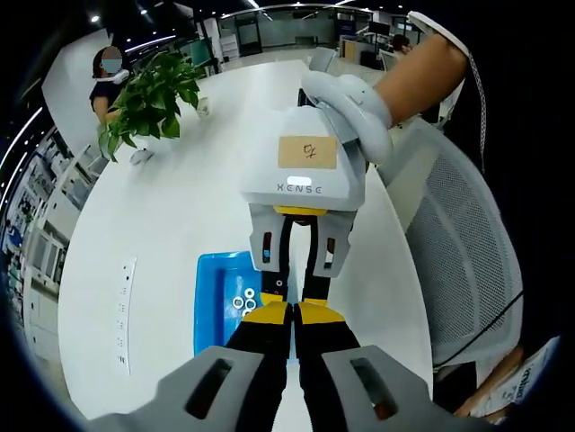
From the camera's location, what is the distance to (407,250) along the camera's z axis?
0.290 metres

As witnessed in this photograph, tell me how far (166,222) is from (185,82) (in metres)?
0.398

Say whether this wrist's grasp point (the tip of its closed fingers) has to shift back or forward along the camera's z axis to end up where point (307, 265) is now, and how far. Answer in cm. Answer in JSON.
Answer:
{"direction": "forward", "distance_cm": 4.2}

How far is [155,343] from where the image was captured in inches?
8.71

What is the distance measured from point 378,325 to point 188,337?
306mm

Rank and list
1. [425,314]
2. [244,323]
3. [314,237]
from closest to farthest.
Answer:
[244,323] → [314,237] → [425,314]

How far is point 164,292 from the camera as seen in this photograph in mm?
280

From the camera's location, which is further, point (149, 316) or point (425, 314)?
point (149, 316)

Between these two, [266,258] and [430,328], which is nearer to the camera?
[266,258]

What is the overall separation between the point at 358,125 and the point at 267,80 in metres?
1.064

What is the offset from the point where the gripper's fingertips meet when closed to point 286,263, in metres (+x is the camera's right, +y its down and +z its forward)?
(-0.008, -0.018, 0.048)

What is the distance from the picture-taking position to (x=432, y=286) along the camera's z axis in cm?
26.8

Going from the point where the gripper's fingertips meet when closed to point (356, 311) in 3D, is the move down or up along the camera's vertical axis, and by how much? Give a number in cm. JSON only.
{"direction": "down", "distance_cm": 8.4}

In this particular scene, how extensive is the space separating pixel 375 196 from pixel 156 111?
2.037 ft

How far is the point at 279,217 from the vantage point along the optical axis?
0.491 feet

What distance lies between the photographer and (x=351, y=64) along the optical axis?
3452mm

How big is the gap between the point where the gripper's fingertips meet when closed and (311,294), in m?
0.041

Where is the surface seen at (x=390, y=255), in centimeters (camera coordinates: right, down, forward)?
(17.0, 6.6, 29.0)

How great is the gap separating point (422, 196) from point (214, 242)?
0.421 meters

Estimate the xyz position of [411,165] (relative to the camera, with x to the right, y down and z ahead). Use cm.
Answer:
(25.3, -10.8, 33.1)

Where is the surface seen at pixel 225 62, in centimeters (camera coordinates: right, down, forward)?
(-216.6, -508.1, 445.1)

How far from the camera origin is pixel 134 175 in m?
0.502

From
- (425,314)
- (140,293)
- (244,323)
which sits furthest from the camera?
(140,293)

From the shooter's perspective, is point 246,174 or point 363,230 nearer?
point 246,174

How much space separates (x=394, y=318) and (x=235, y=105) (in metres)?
0.852

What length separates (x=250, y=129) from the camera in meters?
0.537

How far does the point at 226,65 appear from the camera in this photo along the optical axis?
13.000 feet
